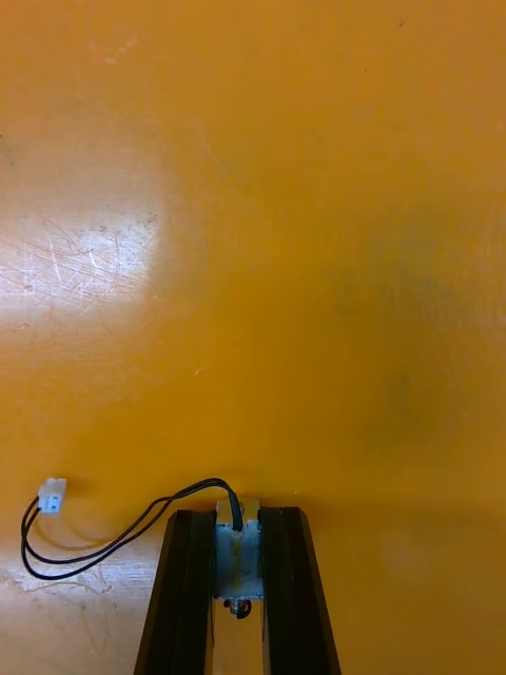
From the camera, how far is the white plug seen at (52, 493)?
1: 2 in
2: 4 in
2

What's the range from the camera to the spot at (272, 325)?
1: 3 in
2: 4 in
2

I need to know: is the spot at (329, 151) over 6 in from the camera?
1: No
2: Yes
1

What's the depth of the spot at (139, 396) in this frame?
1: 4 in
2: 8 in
1

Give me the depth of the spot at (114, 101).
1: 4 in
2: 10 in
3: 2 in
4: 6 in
1

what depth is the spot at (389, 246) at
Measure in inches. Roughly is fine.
4 in.

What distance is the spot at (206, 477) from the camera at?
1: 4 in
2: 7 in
1

